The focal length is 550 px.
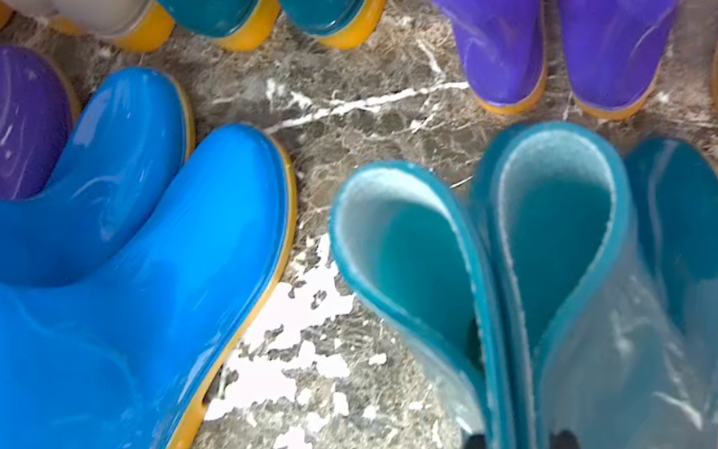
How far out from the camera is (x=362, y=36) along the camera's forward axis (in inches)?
16.92

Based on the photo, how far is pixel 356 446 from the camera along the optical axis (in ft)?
1.25

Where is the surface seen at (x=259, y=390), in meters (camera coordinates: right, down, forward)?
(-0.059, 0.102, 0.417)

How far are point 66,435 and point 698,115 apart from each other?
15.64 inches

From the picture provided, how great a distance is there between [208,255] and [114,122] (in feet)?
0.45

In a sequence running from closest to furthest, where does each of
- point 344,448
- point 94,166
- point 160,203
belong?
point 344,448
point 160,203
point 94,166

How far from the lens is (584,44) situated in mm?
270

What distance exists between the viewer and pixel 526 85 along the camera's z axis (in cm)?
33.2

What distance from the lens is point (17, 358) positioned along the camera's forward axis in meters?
0.30

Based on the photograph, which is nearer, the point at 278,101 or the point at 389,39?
the point at 389,39

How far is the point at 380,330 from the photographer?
38.9 cm

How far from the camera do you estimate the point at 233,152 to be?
40.3cm

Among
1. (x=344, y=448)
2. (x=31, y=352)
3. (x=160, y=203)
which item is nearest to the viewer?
(x=31, y=352)

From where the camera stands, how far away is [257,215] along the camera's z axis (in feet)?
1.30

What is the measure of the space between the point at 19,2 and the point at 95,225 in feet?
0.66

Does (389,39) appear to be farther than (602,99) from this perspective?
Yes

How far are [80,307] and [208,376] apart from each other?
9.6 cm

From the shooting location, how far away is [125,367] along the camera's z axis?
0.36m

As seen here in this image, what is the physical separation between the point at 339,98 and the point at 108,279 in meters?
0.18

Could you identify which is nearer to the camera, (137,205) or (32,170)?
(137,205)

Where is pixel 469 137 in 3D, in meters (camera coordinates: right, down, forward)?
(0.080, -0.059, 0.387)

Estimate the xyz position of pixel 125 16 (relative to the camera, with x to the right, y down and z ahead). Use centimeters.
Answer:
(-17.2, -15.3, 47.3)

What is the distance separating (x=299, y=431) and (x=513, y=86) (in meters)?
0.25
